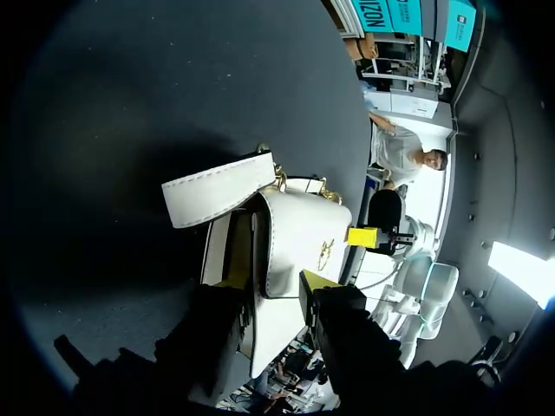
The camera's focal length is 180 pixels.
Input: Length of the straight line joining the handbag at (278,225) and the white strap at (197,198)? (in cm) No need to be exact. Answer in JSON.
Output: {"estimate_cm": 5}
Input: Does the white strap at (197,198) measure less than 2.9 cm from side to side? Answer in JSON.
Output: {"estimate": true}
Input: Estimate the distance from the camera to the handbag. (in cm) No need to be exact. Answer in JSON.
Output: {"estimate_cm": 10}
